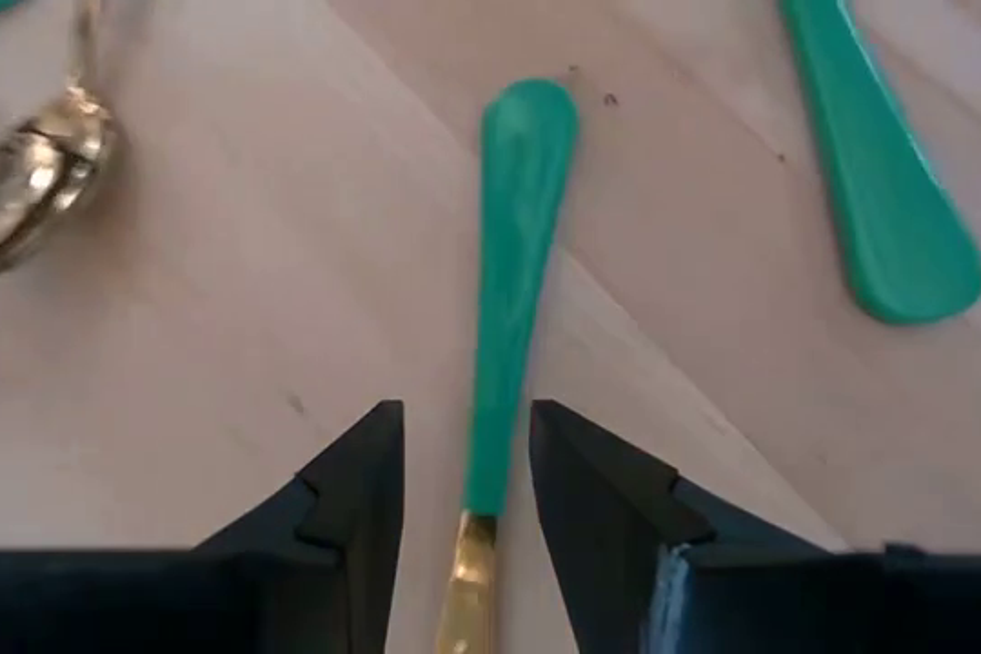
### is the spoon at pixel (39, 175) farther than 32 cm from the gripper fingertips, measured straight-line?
nope

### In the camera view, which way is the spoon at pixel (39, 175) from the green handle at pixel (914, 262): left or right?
left

